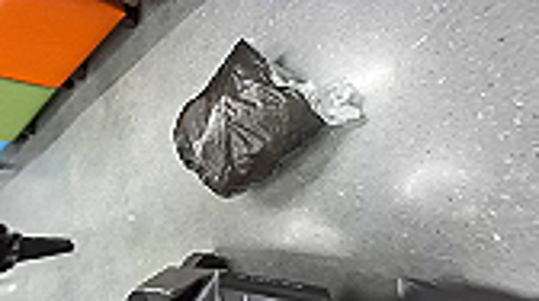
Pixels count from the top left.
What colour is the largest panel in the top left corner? Bright orange
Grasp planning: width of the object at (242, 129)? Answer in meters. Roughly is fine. 0.28 metres
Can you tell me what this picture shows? A crumpled, shiny dark bag or wrapper lies on a speckled floor, with colourful panels in the top left corner and black gripper-like parts along the bottom and left edges.
